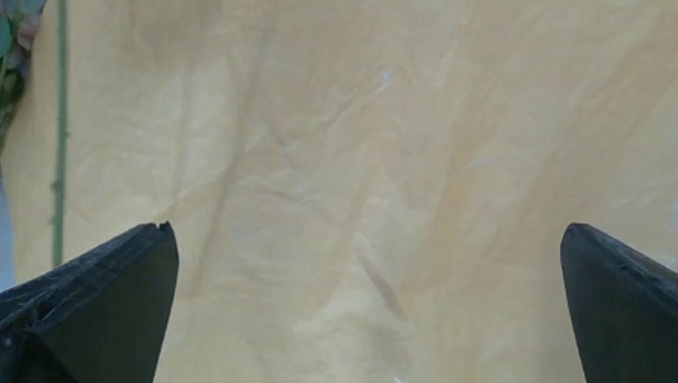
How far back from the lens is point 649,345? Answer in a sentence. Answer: It's about 0.101 m away.
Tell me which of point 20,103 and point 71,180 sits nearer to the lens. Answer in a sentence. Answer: Pretty sure it's point 71,180.
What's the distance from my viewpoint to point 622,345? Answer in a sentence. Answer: I'd say 0.111 m.
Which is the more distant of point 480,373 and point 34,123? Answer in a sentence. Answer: Point 34,123, it's more distant.
